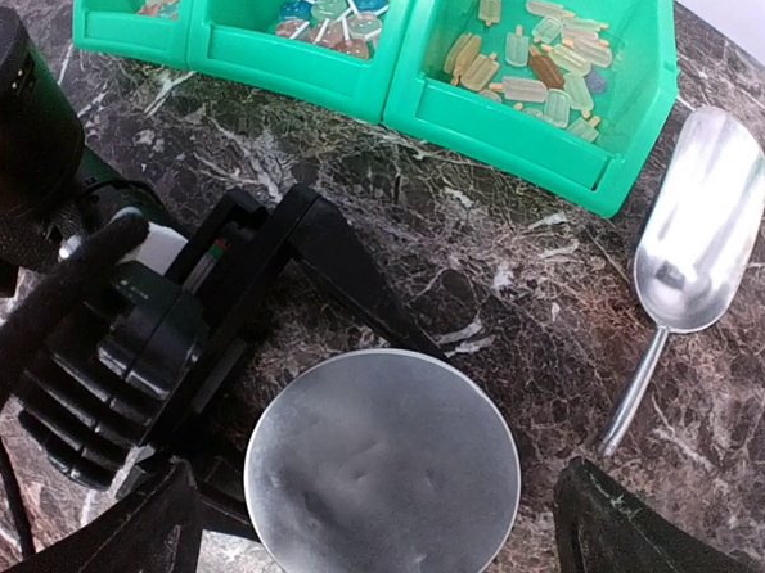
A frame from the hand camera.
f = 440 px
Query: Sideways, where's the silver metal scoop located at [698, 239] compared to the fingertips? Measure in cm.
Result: 15.6 to the right
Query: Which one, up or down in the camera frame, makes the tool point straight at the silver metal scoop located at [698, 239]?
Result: up
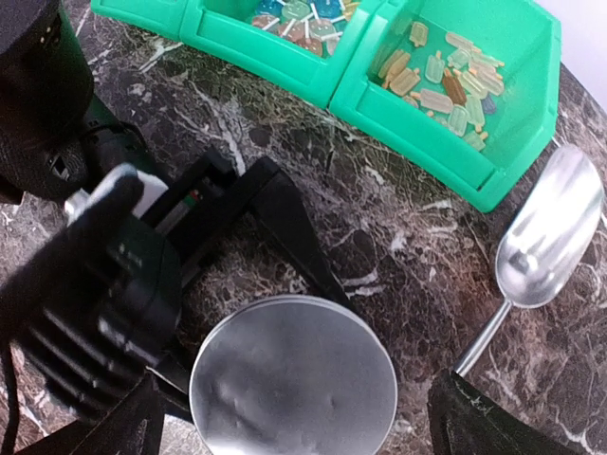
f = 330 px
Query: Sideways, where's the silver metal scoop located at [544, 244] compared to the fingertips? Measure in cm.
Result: 16.4 to the right
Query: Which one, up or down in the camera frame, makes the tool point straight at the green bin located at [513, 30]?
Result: up
